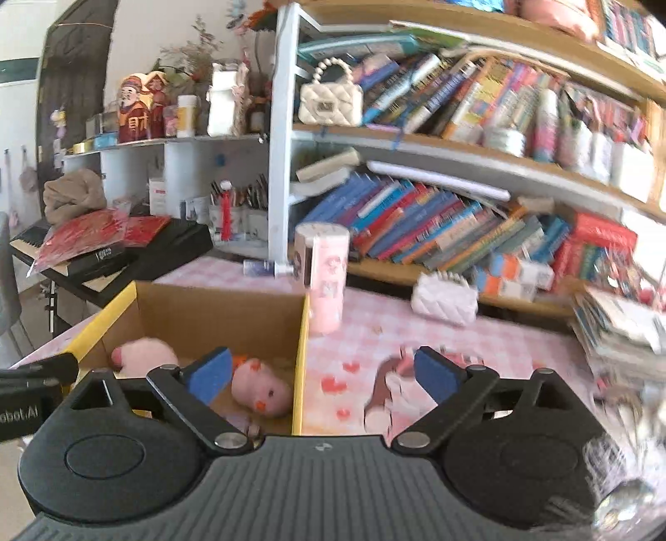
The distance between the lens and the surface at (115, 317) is 31.2 centimetres.
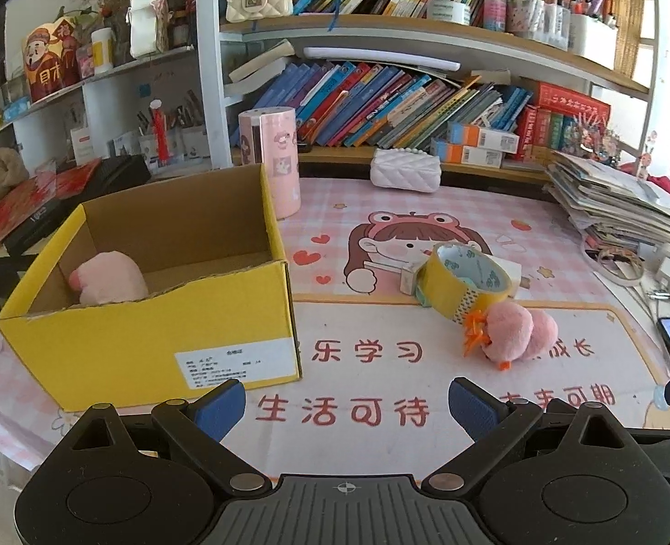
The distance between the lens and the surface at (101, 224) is 34.3 centimetres.
